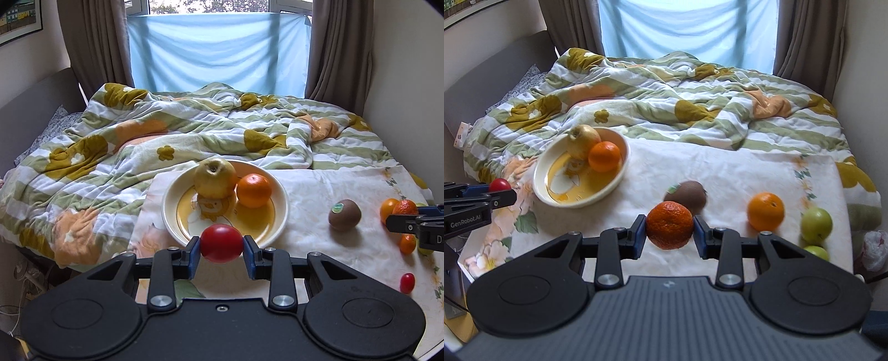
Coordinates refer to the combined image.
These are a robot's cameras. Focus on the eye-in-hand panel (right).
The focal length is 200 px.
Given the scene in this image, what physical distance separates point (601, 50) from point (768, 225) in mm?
1574

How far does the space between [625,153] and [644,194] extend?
8.2 centimetres

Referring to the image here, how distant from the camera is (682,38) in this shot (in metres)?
1.255

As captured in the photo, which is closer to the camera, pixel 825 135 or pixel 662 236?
pixel 662 236

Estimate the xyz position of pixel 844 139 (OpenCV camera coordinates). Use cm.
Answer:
(73.9, -13.2, 62.4)

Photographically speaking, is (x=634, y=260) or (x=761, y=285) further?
(x=634, y=260)

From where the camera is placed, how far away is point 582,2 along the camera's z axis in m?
0.982

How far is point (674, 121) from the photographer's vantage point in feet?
2.462

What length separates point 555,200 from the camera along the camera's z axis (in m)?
0.321

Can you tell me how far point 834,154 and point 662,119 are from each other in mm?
678

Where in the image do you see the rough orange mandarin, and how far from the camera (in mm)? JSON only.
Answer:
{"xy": [669, 229], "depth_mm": 117}

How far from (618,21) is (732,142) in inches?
52.72

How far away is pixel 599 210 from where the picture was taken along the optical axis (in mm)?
312

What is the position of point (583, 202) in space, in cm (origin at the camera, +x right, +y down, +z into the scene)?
(-12.4, 4.7, 28.5)

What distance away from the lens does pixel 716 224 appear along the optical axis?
0.940 feet

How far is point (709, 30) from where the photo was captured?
1165mm

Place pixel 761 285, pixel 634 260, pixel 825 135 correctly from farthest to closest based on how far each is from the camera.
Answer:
1. pixel 825 135
2. pixel 634 260
3. pixel 761 285

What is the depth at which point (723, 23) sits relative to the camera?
1.103 meters
